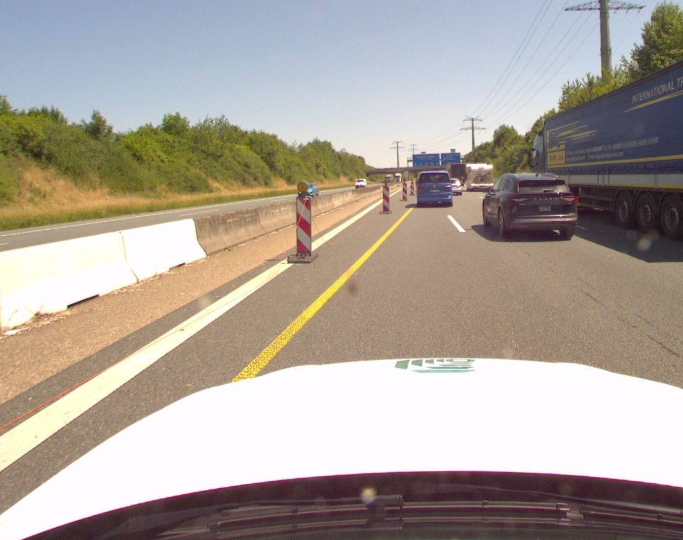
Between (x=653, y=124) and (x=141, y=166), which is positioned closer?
(x=653, y=124)

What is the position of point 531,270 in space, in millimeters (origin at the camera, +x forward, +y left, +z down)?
(7622, -3057, 32)

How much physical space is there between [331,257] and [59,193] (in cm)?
3716

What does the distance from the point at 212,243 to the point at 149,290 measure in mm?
3685

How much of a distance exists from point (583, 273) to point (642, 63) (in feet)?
123

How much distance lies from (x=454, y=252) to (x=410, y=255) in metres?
0.92

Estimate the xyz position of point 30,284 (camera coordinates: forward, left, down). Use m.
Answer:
(6.57, 3.50, 0.08)

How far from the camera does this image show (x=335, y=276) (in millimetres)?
7994

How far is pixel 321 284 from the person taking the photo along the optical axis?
7.51m

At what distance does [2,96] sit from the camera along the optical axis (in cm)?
4771

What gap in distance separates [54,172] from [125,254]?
39.7m

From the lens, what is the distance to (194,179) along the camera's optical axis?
58.0 meters

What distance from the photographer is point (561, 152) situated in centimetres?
1772

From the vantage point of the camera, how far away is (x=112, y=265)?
8090mm

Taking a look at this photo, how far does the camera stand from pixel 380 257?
9635 mm

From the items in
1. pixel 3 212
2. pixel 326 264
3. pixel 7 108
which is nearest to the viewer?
pixel 326 264

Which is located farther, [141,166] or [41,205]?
[141,166]

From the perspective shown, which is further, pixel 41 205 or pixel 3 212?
pixel 41 205

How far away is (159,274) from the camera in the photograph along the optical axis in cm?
910

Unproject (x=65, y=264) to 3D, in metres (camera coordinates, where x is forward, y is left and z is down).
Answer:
(7.16, 3.45, -0.15)

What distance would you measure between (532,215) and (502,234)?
112 cm

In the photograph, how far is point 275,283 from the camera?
7.75 m

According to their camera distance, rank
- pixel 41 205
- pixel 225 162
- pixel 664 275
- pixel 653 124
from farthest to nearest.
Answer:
pixel 225 162
pixel 41 205
pixel 653 124
pixel 664 275
